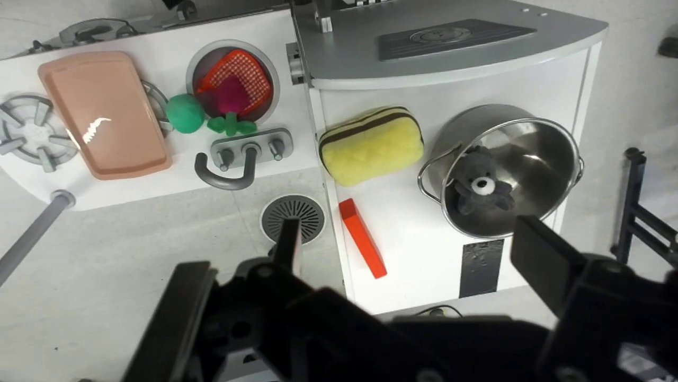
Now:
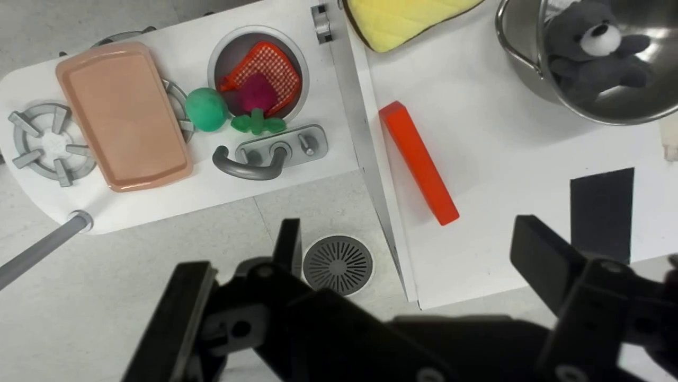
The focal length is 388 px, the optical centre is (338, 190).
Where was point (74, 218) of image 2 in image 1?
[58, 198]
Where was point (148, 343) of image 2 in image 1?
on the gripper
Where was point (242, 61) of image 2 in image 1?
[217, 63]
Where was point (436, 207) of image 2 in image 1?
[372, 268]
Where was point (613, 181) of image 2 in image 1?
[491, 246]
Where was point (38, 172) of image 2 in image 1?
[21, 157]
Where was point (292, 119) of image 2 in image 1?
[263, 123]
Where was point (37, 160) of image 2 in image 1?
[19, 147]
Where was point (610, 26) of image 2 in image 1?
[489, 180]
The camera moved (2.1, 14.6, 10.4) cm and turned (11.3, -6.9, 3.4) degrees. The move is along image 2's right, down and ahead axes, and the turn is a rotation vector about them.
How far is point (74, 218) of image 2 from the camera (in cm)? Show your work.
In image 1: (58, 198)
Lens distortion: small
Without the rotation = (58, 198) rotated by (-11.3, 6.9, -3.4) degrees = (121, 287)
Shift in y = 287 − 218 = 69 px
Pixels from centre = 287 − 190 = 97 px
Depth = (focal length × move down − pixels from centre × move ahead) ÷ shift = (388 × 14.6 − 97 × 10.4) ÷ 69 = (5664.8 − 1008.8) ÷ 69 = 4656 ÷ 69 = 67.5 cm
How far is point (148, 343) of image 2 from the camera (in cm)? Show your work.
In image 1: it moves with the camera, so can't triangulate
Depth by eye ≈ 8.9 cm
